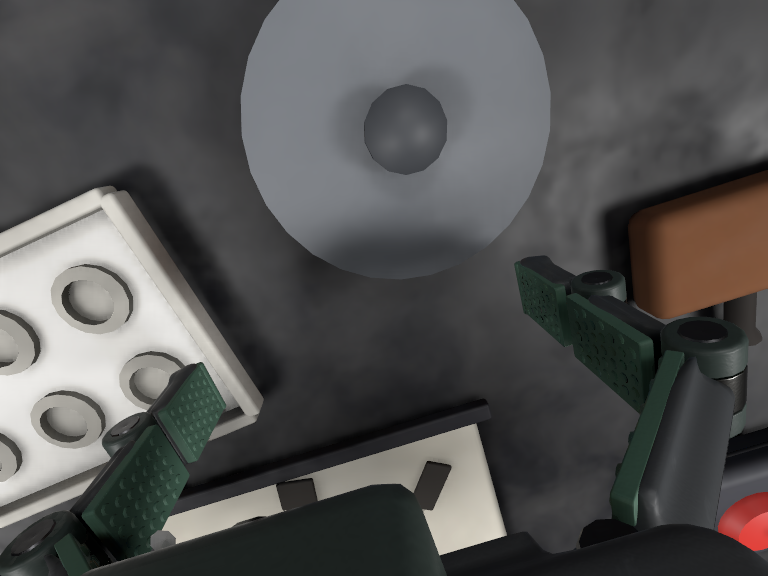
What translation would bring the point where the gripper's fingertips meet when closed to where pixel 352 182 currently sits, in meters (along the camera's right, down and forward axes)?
(-0.004, -0.063, -0.013)

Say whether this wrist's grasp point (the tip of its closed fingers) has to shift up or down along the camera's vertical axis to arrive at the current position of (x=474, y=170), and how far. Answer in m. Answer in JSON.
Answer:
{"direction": "up", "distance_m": 0.069}

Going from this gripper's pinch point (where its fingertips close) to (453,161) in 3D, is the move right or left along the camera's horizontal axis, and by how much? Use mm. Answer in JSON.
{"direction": "right", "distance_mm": 36}

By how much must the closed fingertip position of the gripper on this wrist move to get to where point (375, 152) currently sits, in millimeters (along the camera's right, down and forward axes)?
(5, -69, -31)

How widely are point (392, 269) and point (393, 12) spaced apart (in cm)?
9.7

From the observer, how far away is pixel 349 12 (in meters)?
0.139

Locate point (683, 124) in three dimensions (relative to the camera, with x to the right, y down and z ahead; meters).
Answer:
(0.151, -0.083, 0.198)

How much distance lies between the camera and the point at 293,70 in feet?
0.472

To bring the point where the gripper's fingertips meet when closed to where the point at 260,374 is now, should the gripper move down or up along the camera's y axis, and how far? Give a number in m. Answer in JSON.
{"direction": "down", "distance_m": 0.029}

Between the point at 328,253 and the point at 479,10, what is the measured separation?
0.108 m

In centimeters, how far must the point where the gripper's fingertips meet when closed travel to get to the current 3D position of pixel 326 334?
5.7

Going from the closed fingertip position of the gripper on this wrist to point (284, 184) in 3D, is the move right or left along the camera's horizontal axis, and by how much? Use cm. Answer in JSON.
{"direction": "left", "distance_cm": 3.2}

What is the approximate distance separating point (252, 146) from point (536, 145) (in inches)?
4.51

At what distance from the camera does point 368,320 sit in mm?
221

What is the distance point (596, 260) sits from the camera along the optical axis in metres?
0.220

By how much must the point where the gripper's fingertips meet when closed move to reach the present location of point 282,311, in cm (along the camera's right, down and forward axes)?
(-4.7, -0.8, 4.5)

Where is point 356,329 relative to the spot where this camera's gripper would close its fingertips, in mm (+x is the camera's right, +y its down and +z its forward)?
(-7, 3, 52)

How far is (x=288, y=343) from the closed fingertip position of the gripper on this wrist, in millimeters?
70

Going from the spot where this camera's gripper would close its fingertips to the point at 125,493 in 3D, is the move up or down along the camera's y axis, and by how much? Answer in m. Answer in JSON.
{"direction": "down", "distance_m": 0.037}

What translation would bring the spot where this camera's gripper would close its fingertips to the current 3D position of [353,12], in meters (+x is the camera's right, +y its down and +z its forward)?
(-0.003, -0.119, -0.032)
